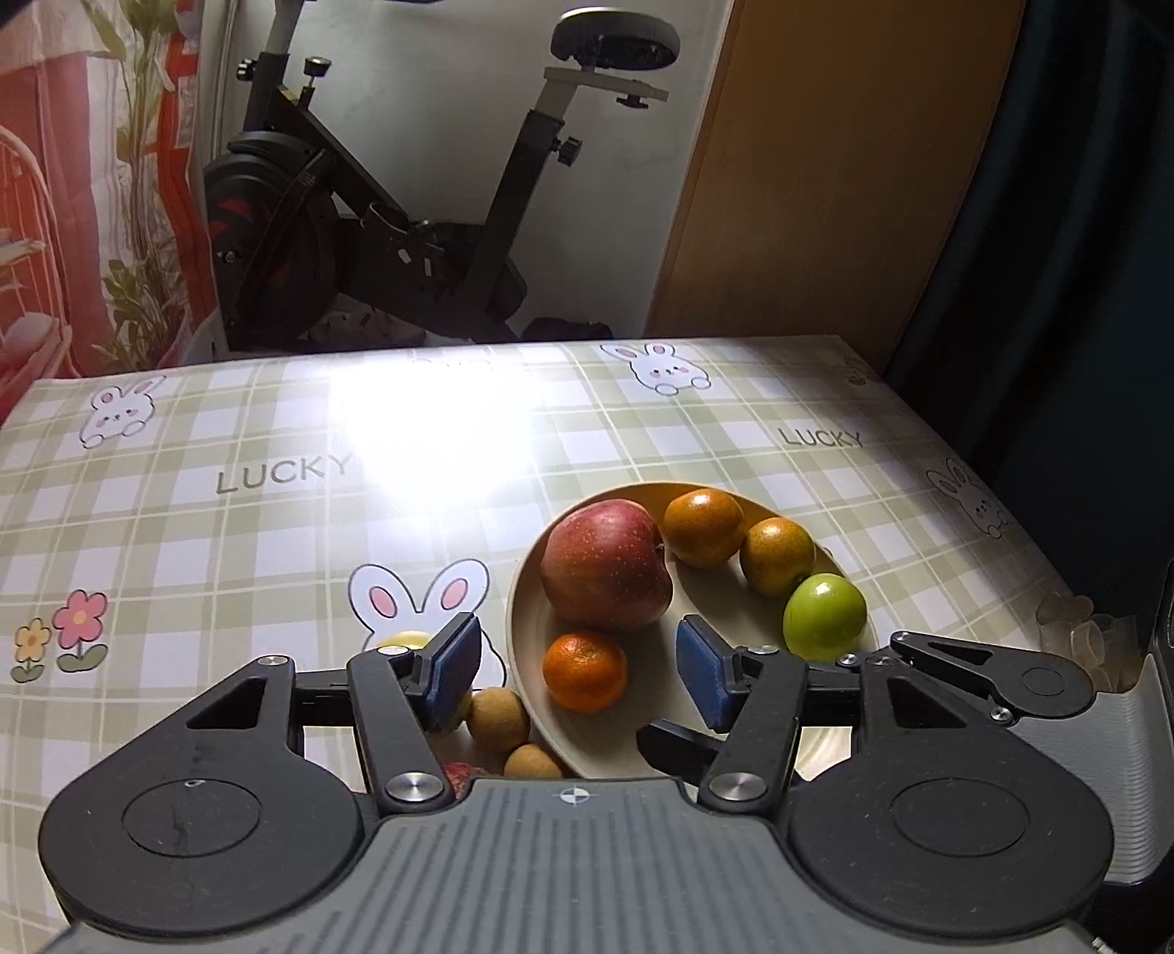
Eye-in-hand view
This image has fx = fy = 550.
Scanning the photo from its left edge to its right, does the centre come before or after the green fruit @ x=825, y=614? before
Would the red apple have to shift right in the image to move horizontally toward the green fruit @ x=825, y=614? yes
